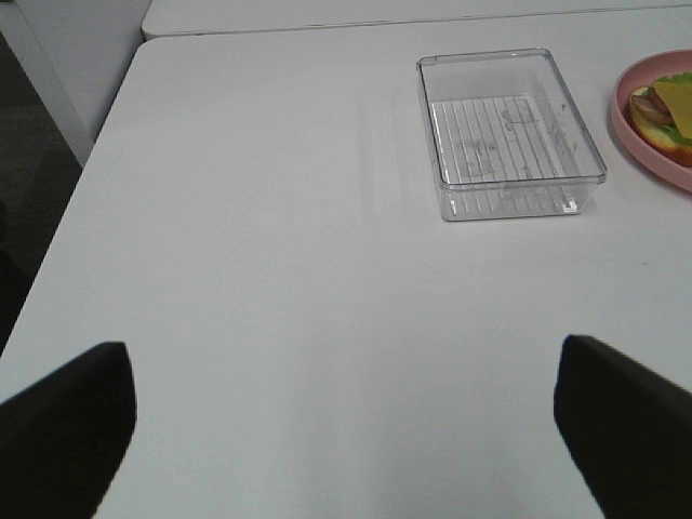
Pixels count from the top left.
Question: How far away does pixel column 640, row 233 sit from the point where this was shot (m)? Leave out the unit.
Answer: 0.451

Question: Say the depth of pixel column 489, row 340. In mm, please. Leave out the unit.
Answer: 393

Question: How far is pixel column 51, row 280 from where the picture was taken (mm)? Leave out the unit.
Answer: 450

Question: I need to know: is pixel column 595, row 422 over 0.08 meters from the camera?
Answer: yep

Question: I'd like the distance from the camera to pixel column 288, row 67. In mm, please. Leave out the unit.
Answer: 638

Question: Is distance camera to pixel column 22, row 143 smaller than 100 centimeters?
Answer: nope

